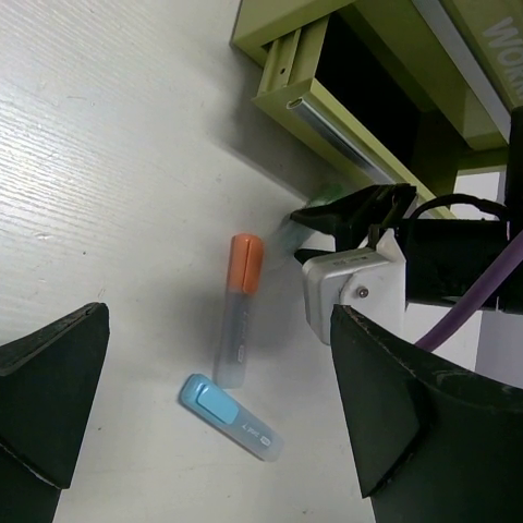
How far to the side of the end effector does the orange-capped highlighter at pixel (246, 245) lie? 1.5 centimetres right
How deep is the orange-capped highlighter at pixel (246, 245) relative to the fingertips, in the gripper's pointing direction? 13.5 centimetres
